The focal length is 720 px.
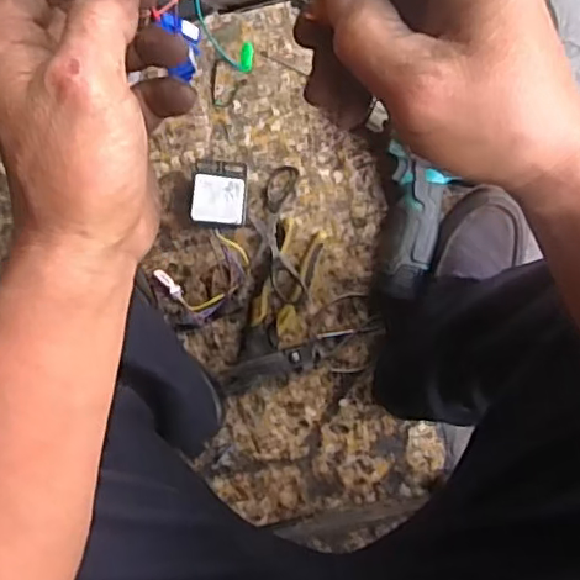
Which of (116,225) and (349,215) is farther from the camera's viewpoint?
(349,215)

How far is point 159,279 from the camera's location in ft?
2.456

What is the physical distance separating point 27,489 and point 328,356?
514 millimetres

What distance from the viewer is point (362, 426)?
801 mm

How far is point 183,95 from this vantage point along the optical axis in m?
0.318

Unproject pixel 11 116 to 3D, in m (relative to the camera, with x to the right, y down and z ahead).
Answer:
(-0.101, -0.063, 0.264)

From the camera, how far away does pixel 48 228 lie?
27.0 centimetres

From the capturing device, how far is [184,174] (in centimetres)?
76.0

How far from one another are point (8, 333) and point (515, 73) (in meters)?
0.207

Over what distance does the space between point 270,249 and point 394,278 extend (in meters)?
0.132

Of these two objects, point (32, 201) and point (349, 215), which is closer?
point (32, 201)

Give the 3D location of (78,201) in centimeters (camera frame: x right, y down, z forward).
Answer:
(-7.7, -3.2, 26.6)

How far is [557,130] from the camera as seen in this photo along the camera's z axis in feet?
0.839

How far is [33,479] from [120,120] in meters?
0.147

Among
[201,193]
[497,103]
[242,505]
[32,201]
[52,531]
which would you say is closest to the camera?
[497,103]

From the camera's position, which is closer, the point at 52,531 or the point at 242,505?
the point at 52,531

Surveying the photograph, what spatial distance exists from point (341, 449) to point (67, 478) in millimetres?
526

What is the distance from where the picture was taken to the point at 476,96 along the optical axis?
0.242m

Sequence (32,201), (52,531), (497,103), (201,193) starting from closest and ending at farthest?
(497,103), (32,201), (52,531), (201,193)

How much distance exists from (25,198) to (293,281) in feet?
1.641

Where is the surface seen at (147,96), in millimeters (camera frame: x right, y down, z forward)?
(-65, -89, 331)

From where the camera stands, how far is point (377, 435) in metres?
0.804

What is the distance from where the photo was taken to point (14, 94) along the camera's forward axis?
263 mm
